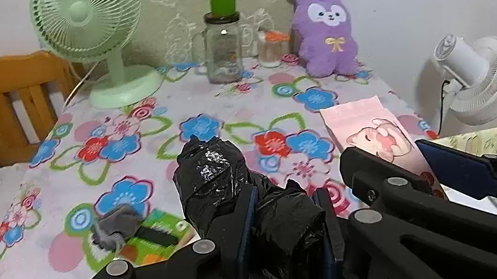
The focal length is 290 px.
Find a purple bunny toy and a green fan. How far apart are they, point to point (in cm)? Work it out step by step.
Purple bunny toy: at (328, 36), depth ≈ 59.1 cm
Green fan: at (86, 12), depth ≈ 35.1 cm
Difference in the image plane ≈ 40.7 cm
Depth difference = 59.1 - 35.1 = 24.0 cm
Straight-line distance = √(difference in the image plane² + depth difference²) = √(40.7² + 24.0²) = 47.2 cm
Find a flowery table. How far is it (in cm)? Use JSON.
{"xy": [232, 106], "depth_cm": 51.0}
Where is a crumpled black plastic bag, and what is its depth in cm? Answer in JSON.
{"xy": [288, 225], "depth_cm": 9.2}
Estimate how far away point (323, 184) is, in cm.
35.5
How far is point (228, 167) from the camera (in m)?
0.13
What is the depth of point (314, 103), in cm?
52.2
